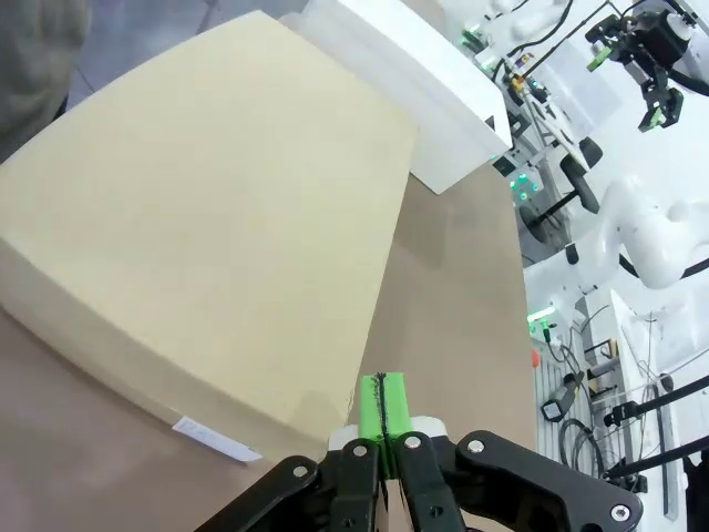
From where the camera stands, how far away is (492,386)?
48.2 cm

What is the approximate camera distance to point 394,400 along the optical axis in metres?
0.123

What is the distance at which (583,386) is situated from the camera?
944 mm

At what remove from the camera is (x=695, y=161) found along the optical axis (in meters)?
2.185

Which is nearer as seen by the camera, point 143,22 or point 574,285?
point 574,285

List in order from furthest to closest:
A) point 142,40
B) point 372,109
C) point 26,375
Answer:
point 142,40
point 372,109
point 26,375

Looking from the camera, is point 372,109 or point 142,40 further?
point 142,40

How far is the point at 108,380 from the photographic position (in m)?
0.204

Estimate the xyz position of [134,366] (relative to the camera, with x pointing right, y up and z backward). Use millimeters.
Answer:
(-105, -36, -162)

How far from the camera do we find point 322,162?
268mm

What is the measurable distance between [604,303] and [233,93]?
1314 millimetres

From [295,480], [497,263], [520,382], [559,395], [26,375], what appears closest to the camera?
[295,480]

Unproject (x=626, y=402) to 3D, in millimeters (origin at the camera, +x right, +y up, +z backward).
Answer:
(703, -307, -878)

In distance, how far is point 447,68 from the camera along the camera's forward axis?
64.9 centimetres

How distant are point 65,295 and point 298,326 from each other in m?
0.111

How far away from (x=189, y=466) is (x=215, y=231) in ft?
0.526

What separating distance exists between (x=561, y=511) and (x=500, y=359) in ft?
1.558

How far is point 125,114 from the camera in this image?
0.179 m

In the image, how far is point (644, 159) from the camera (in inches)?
103.43

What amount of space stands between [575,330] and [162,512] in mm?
1125

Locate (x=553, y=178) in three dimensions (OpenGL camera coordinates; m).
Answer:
(1.962, 1.121, -3.709)

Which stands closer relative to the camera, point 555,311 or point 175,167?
point 175,167

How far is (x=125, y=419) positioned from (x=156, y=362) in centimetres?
10.9
